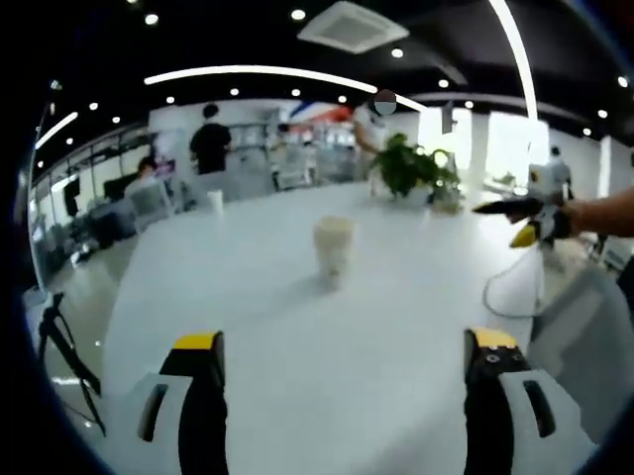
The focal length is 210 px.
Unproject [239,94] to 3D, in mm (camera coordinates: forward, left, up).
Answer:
(3616, 2331, 3466)

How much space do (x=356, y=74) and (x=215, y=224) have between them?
15.183 feet

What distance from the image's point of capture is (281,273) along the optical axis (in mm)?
406

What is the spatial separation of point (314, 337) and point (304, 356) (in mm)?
34

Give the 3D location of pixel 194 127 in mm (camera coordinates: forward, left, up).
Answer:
(3311, 3178, 2547)

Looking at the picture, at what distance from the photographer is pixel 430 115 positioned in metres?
4.684

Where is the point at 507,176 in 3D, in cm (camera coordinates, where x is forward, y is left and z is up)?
(299.2, -329.1, 129.2)

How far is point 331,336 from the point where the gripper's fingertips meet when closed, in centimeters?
16.2

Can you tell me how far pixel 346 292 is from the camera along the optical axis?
35.6 centimetres

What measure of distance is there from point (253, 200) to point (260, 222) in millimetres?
373

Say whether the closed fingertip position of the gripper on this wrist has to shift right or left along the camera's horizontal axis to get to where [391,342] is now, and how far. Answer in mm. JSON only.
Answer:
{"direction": "right", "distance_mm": 73}

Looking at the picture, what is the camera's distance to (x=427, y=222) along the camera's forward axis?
702mm

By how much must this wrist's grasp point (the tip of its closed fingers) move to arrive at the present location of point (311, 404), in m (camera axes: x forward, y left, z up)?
(0.049, 0.026, -0.120)

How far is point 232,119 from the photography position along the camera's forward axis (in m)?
3.804

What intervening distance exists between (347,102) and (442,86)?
280.0 centimetres

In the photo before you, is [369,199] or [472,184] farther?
[472,184]

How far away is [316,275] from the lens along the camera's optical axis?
40.4 centimetres

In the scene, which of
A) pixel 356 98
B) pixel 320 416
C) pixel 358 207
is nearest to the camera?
pixel 320 416

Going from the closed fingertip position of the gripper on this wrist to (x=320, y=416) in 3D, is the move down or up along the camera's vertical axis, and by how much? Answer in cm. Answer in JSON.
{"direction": "down", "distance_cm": 12.6}

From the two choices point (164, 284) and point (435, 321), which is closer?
point (435, 321)

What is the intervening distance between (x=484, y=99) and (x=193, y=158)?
210.29 inches

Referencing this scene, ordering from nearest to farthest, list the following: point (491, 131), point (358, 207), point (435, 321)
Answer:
point (435, 321), point (358, 207), point (491, 131)

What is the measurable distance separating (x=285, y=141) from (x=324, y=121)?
4.153 ft

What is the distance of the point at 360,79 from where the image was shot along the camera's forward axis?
12.298 ft

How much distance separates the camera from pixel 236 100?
363.8 cm

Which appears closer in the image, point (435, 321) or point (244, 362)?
point (244, 362)

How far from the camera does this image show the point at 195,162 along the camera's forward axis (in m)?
1.860
